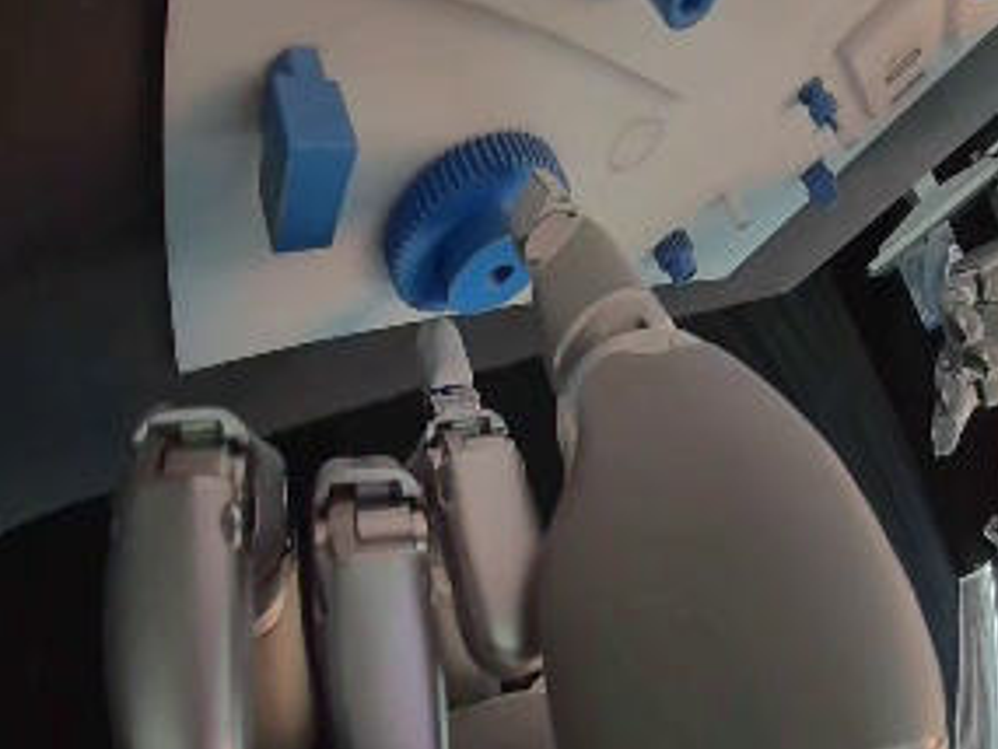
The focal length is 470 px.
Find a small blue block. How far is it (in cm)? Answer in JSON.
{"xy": [306, 145], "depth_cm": 6.2}
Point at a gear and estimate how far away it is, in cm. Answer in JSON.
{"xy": [470, 225], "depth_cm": 12.2}
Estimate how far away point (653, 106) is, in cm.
14.4
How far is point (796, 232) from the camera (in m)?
0.410
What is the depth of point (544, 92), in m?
0.115
